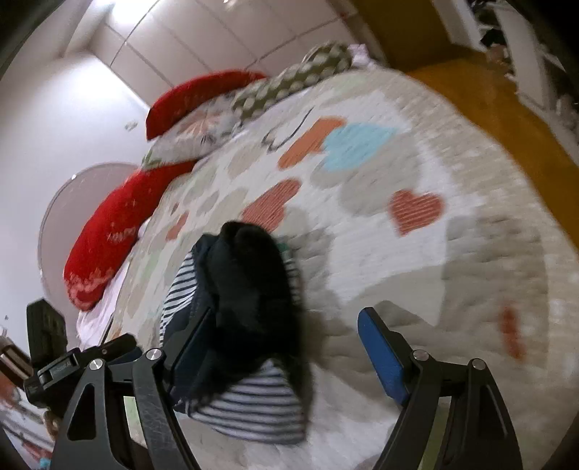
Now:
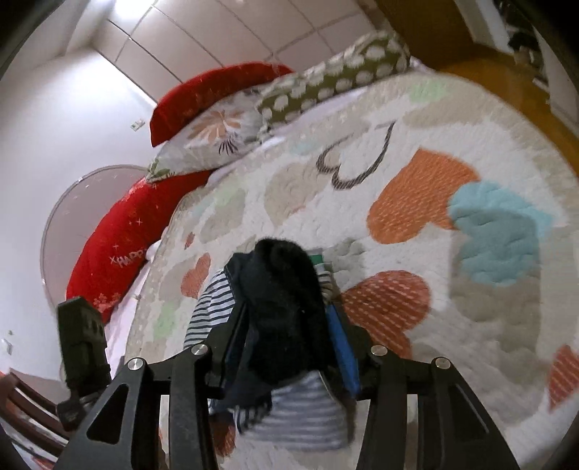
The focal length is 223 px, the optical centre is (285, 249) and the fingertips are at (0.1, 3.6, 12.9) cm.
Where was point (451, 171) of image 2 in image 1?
[331, 124]
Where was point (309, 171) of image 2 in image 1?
[257, 146]
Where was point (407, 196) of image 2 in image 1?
[303, 144]
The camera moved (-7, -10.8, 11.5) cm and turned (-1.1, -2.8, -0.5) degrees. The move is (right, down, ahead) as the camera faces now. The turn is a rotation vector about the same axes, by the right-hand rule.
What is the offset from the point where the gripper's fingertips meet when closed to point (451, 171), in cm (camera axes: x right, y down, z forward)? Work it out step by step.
Match in image 1: (331, 124)
Lens distortion: too large to triangulate
Depth by eye ≈ 15.0 cm
Right of the camera ≈ 14.9 cm
Down from the camera ≈ -7.0 cm
Offset = (right, down, depth) − fingertips = (14.9, -7.0, 15.0) − (0.1, 3.6, 12.9) = (14.8, -10.6, 2.1) cm
Between the fingers? no
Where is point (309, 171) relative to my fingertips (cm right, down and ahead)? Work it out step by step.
Match in image 1: (257, 146)
Lens distortion: too large to triangulate
Depth by eye ≈ 30.4 cm
Right of the camera ≈ 3.5 cm
Down from the camera ≈ -11.2 cm
Offset = (right, down, depth) − fingertips = (3.5, -11.2, 30.4) − (0.1, 3.6, 12.9) = (3.4, -14.8, 17.5) cm
Between the fingers? no
